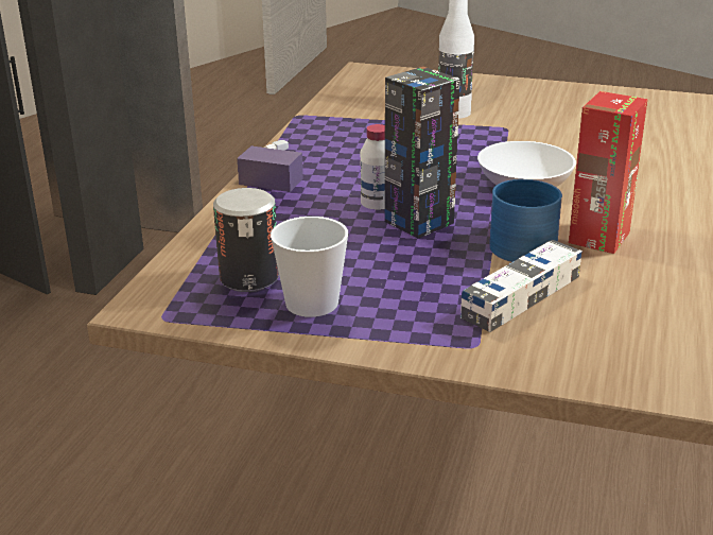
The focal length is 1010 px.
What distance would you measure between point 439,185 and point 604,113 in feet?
0.782

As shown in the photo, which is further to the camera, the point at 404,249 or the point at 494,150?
the point at 494,150

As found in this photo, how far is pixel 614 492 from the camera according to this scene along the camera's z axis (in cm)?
214.4

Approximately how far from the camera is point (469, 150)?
164.5cm

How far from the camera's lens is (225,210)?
1.203 m

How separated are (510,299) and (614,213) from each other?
0.230m

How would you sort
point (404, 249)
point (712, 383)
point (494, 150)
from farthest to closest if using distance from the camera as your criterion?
point (494, 150) → point (404, 249) → point (712, 383)

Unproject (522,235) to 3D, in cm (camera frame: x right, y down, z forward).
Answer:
(21.2, -4.1, 128.8)

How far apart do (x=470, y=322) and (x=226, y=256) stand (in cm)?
30.4

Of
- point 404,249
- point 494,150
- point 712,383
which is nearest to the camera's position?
point 712,383

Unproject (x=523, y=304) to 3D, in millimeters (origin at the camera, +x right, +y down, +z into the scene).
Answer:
(198, 43, 1196)

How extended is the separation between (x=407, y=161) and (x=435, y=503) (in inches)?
39.98

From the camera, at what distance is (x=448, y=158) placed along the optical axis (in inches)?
53.20

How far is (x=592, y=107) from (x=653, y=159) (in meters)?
0.390

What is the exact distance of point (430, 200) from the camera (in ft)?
4.455

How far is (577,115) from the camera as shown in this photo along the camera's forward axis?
5.852ft

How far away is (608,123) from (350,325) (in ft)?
1.350

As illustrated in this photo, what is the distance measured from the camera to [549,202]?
4.398 feet

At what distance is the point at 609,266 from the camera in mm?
1298

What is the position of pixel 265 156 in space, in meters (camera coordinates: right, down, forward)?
(-0.135, -0.165, 1.516)

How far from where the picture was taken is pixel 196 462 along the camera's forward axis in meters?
2.251
